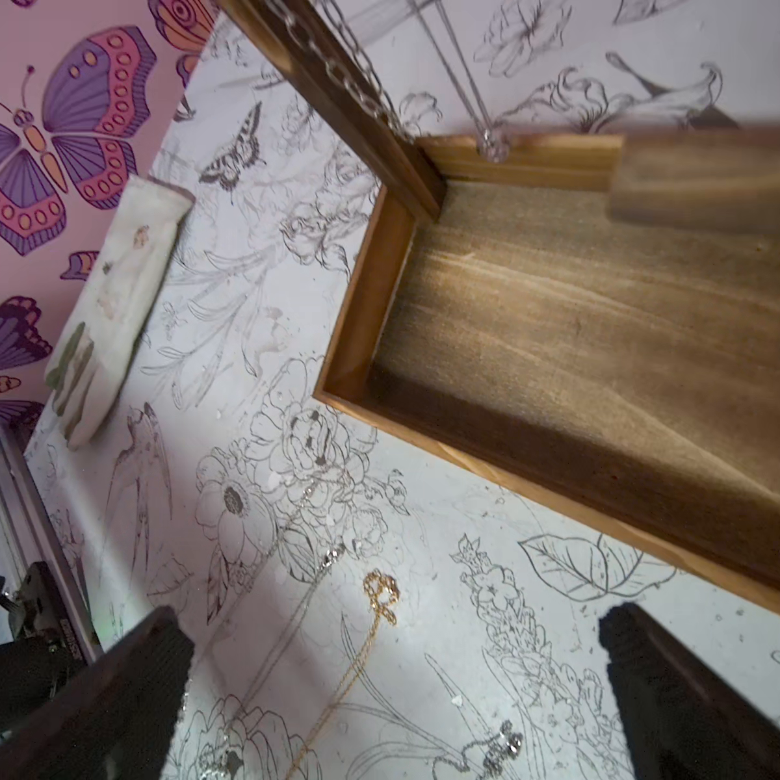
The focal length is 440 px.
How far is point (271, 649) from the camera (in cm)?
28.2
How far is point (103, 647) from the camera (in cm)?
37.5
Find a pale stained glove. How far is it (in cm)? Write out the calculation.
Pixel: (89, 361)
Edge pixels: (61, 429), (163, 186)
Span in the image = √((163 - 61)² + (429 - 186)²) = 264 px
Actual span ≈ 25.1 cm
Distance = focal length × actual span / span in the image = 440 × 25.1 / 264 = 41.8 cm
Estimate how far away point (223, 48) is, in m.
0.438
